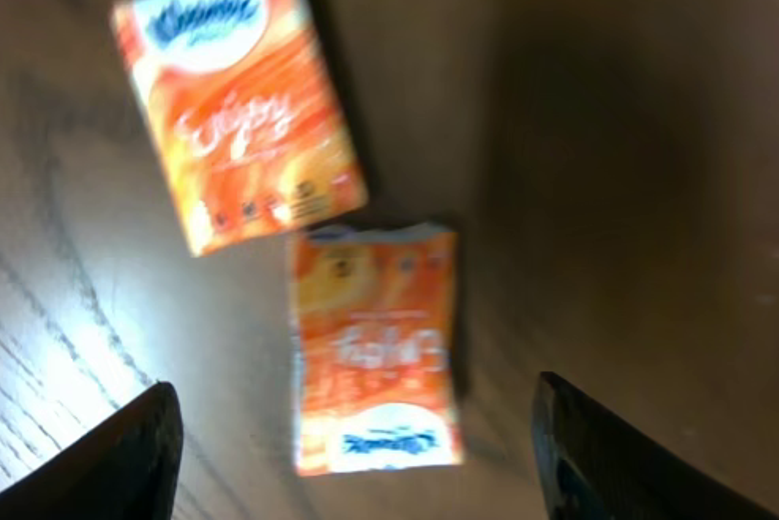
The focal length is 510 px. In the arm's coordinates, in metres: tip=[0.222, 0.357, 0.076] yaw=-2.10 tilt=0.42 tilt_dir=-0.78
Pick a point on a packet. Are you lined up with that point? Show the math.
Packet: at (215, 32)
Going straight down, the gripper lands at: (327, 357)
Gap right in the picture ≈ -0.031 m
Gap up in the picture ≈ 0.091 m
Picture right, in the arm's axes = (cos(yaw), sin(yaw)) = (cos(-2.10), sin(-2.10)) = (-0.505, -0.863)
Picture up, in the arm's axes = (-sin(yaw), cos(yaw)) = (0.863, -0.505)
Move = gap right × picture right + gap up × picture up = -0.031 × (-0.505, -0.863) + 0.091 × (0.863, -0.505) = (0.094, -0.019) m
New position = tip + move = (0.222, 0.357) + (0.094, -0.019) = (0.316, 0.338) m
Distance to move = √(0.094² + (-0.019)²) = 0.096 m
Lined up (within 0.02 m)? 0.096 ≥ 0.02, so no
